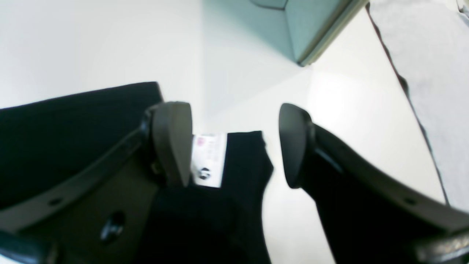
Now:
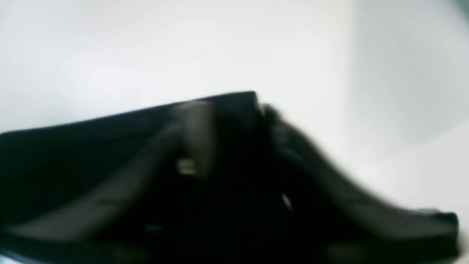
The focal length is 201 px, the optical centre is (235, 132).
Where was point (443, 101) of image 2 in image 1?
[248, 78]
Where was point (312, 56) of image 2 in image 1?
[182, 59]
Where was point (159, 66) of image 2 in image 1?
[90, 64]
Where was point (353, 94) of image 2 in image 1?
[205, 76]
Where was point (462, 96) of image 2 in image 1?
[257, 76]
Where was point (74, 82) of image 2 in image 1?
[26, 73]
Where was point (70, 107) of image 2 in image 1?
[23, 88]
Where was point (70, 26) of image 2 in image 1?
[24, 42]
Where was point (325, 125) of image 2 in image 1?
[192, 91]
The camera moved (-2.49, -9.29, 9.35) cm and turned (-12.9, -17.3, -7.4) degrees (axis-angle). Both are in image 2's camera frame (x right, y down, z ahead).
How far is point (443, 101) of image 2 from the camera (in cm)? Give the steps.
Same point in image 1: (248, 78)
Lens distortion: too large to triangulate
Depth by eye ≈ 11.7 cm
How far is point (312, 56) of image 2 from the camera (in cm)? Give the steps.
Same point in image 1: (182, 59)
Lens distortion: small
With the camera's turn undone = (182, 59) rotated by (12.9, 17.3, 7.4) degrees = (255, 2)
Parallax in x = 255 − 312 = -57 px
Pixels from centre = 255 − 235 = 20 px
Depth = (focal length × move right − pixels from centre × move ahead) / parallax = (201 × (-2.49) − 20 × 9.35) / (-57) = (-500.49 − 187) / (-57) = -687.49 / (-57) = 12.1 cm
